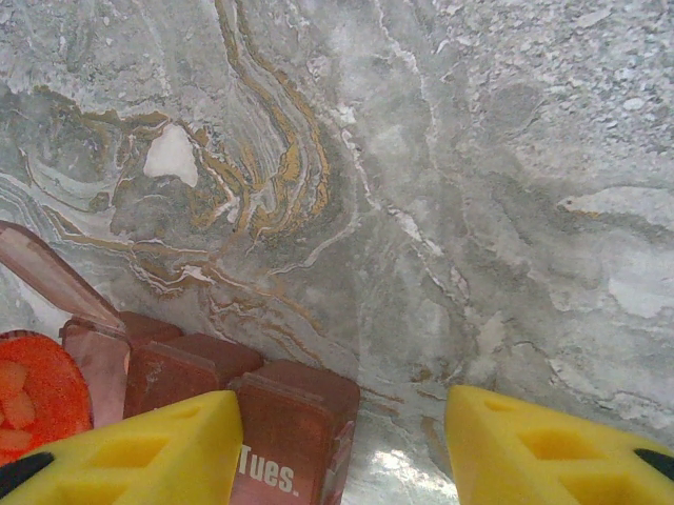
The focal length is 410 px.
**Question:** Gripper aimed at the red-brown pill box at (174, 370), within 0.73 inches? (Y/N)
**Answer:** N

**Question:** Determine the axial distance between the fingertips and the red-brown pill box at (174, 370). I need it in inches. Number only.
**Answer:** 0.4

